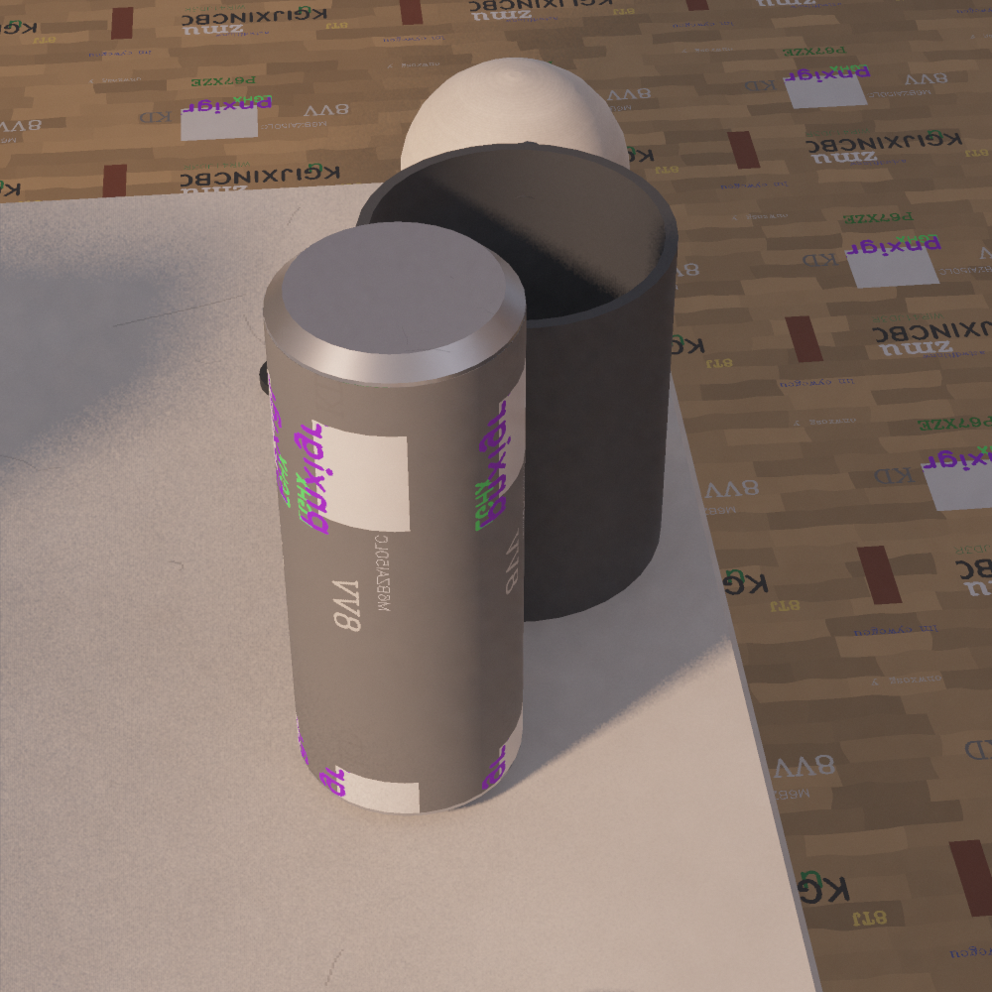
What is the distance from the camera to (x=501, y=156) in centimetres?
58.7

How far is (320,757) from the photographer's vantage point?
21.16 inches

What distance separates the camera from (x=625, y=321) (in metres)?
0.541

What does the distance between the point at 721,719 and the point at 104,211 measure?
278 millimetres

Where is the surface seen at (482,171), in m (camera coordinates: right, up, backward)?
(-0.003, 0.081, -0.589)

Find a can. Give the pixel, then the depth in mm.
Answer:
(402, 510), 476 mm

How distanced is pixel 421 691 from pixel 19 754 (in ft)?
0.357

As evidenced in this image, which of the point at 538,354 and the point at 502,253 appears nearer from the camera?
the point at 538,354

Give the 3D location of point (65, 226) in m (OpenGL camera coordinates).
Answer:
(-0.132, 0.083, -0.722)

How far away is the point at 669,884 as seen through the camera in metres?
0.528

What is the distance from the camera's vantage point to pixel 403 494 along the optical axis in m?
0.474

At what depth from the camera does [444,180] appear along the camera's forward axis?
1.923 ft

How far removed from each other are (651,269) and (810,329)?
1373 mm

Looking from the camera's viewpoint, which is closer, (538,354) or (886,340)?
(538,354)

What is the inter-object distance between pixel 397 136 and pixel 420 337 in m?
1.723

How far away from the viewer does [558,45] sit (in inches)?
89.63

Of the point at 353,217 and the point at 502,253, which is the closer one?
the point at 502,253

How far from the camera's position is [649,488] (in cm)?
58.8
